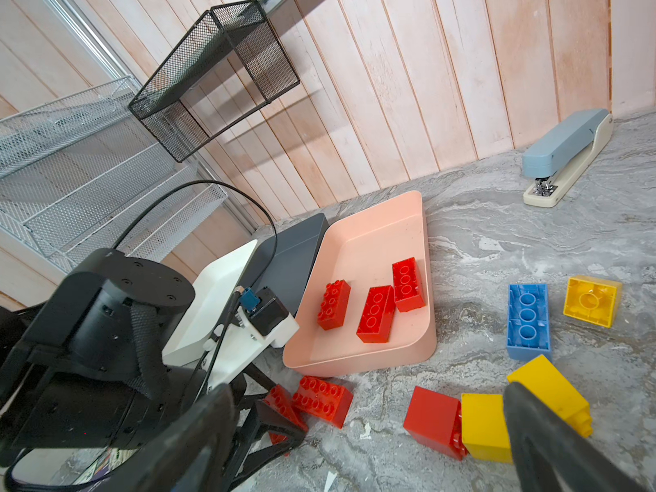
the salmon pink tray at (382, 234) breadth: 18 centimetres.
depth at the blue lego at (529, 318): 25 centimetres.
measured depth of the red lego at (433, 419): 21 centimetres.
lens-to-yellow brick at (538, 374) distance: 20 centimetres.
